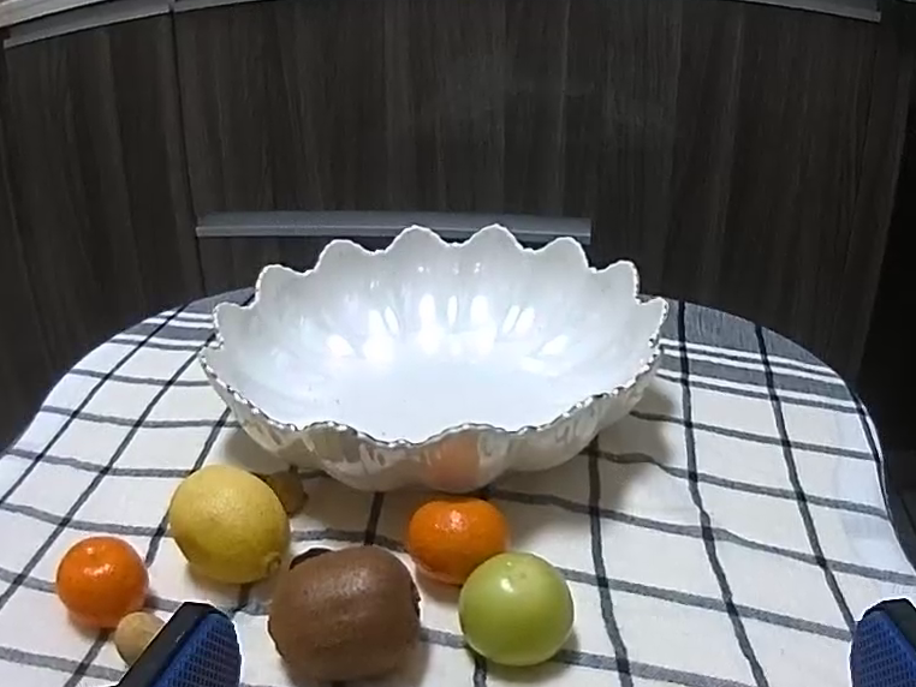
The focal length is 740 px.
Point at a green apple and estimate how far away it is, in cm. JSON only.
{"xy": [517, 607], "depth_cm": 28.4}
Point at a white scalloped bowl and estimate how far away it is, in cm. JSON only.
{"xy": [429, 363], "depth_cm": 52.6}
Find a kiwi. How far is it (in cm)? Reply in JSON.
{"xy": [343, 617], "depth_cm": 26.7}
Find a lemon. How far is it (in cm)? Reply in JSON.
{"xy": [222, 515], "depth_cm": 31.0}
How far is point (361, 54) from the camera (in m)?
0.901
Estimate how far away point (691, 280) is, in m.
1.026
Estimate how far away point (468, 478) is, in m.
0.362
